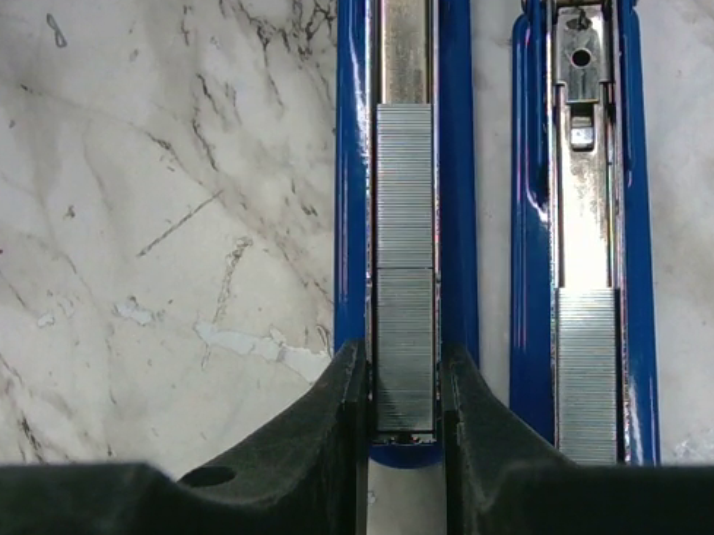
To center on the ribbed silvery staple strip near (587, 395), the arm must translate right.
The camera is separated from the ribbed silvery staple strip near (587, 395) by 5 in.
